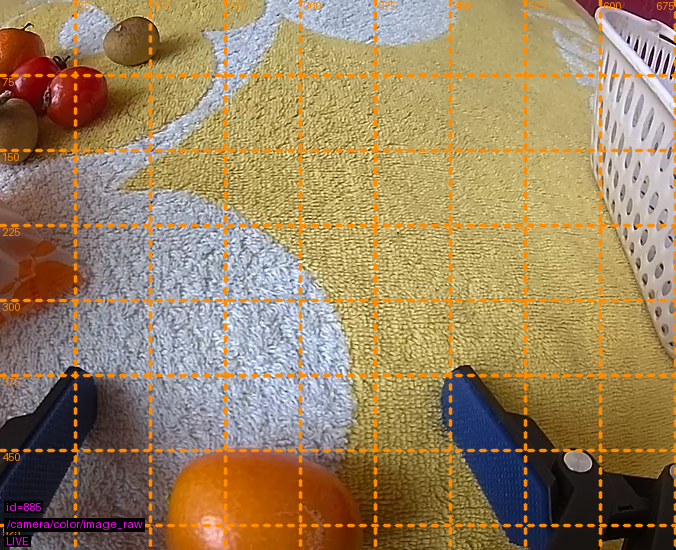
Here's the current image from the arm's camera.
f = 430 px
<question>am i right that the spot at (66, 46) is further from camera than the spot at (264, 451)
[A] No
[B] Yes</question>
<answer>[B]</answer>
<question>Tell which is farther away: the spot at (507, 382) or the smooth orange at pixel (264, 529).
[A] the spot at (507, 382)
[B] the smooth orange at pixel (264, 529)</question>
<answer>[A]</answer>
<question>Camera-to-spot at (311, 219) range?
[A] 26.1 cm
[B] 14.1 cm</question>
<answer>[B]</answer>
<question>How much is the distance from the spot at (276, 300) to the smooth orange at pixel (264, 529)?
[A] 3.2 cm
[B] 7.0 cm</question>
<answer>[B]</answer>
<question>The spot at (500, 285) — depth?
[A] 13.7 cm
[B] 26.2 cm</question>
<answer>[A]</answer>
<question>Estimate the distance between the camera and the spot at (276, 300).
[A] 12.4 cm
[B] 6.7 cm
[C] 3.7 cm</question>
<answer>[A]</answer>
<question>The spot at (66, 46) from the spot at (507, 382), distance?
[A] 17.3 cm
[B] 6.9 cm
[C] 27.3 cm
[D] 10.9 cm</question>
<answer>[C]</answer>
